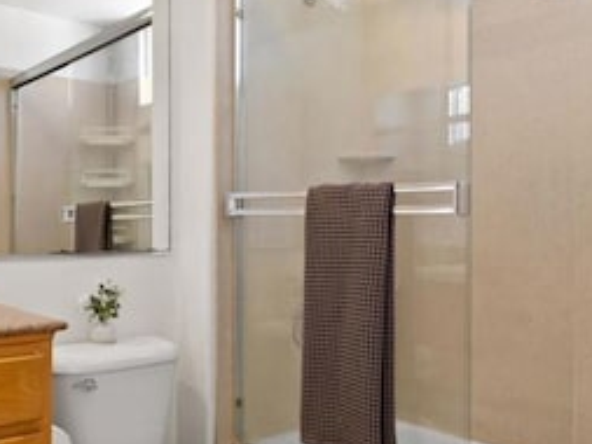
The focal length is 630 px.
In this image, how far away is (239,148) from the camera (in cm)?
217

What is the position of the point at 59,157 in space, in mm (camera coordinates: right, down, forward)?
(-751, -206, 1888)

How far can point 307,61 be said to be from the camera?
2.20 m

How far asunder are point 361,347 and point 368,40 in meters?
0.98

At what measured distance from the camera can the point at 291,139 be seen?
2.14m

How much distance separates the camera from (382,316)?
1806 mm

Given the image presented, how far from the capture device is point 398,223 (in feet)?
6.59

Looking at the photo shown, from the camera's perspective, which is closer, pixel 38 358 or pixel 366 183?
pixel 38 358

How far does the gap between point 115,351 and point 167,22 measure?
1.17 m

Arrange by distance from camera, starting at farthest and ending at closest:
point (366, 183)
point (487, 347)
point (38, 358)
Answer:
point (487, 347) → point (366, 183) → point (38, 358)

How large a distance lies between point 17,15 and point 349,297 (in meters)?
1.30

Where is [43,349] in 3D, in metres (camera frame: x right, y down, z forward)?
(-0.51, 0.26, 1.17)

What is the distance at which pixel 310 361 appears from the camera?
1.92m

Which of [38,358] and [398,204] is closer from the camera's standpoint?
[38,358]

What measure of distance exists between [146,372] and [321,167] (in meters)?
0.85

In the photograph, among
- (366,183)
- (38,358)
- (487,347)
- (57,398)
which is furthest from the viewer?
(487,347)

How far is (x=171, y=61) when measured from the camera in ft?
7.15

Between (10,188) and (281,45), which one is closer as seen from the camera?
(10,188)

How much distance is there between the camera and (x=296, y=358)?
2.06 m

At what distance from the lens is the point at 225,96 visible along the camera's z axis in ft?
7.03

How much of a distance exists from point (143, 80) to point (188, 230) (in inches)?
21.4

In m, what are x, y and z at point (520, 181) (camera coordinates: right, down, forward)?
(0.68, -0.13, 2.23)

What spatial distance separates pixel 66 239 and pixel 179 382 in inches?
25.1
